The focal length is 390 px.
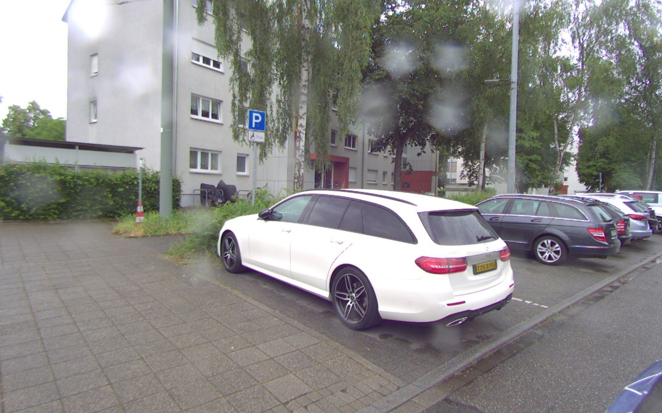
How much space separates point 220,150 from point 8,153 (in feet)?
33.2

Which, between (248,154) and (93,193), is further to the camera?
(248,154)

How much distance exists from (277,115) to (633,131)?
28.9 meters

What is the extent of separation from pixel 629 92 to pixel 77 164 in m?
35.8

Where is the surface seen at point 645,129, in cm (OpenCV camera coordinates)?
(2301, -549, 2838)

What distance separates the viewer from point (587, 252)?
7.97 metres

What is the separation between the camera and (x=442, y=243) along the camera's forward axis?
4.53 m

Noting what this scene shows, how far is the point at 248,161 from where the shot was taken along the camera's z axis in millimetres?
22482

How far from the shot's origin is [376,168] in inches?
1408

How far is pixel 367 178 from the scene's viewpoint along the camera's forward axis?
113 ft

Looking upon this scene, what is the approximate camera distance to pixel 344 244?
14.4 feet

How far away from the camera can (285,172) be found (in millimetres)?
21773

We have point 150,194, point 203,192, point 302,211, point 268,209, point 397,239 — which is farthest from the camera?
point 203,192

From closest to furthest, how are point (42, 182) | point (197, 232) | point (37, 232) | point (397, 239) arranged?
1. point (397, 239)
2. point (197, 232)
3. point (37, 232)
4. point (42, 182)

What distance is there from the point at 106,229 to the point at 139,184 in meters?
3.11

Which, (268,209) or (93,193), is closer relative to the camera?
(268,209)

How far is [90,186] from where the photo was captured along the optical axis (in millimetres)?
11848

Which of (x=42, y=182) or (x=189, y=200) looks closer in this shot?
(x=42, y=182)

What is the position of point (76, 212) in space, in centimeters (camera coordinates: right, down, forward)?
(-776, 17, 1171)

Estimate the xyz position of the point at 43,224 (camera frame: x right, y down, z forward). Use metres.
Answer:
(-7.95, 0.47, 10.59)

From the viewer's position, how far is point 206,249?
23.7 feet

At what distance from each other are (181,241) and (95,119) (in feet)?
61.7

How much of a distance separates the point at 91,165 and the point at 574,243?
46.1ft
